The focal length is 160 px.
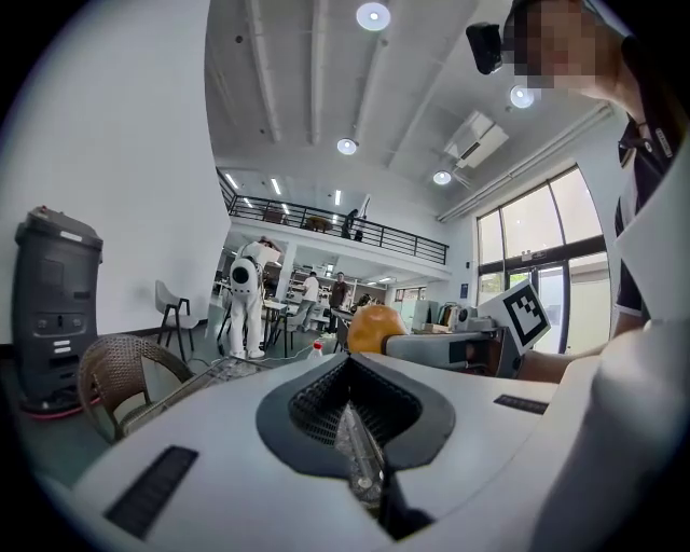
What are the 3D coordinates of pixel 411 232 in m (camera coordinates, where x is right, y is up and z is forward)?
(2.305, 1.499, 5.428)

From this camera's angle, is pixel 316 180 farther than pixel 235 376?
Yes

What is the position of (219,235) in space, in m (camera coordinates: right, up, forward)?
(-2.256, 0.700, 2.442)

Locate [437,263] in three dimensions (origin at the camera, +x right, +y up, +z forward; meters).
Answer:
(2.988, 0.364, 4.929)

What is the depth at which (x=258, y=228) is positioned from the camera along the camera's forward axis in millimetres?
4401

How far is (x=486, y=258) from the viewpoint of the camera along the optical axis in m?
3.95

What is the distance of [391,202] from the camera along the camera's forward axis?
18.366ft

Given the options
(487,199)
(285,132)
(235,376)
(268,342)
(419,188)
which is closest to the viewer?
(235,376)

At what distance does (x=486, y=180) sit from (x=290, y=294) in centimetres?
649.0

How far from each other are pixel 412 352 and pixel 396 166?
6351 millimetres

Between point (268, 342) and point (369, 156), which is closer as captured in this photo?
point (268, 342)

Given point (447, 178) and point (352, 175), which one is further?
point (352, 175)

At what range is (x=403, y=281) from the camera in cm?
737.1

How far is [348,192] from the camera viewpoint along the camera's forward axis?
239.40 inches

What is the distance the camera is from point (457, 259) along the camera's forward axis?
15.530ft

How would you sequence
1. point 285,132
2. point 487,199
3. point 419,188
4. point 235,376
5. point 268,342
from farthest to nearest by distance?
1. point 419,188
2. point 285,132
3. point 487,199
4. point 268,342
5. point 235,376

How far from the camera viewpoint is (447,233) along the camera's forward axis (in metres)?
5.39

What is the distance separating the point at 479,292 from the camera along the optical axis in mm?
3940

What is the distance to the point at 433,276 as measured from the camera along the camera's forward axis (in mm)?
4947

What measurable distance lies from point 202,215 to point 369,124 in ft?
16.01

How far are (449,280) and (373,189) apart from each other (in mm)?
4082

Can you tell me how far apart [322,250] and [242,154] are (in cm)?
494.4

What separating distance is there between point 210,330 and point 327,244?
3484 millimetres
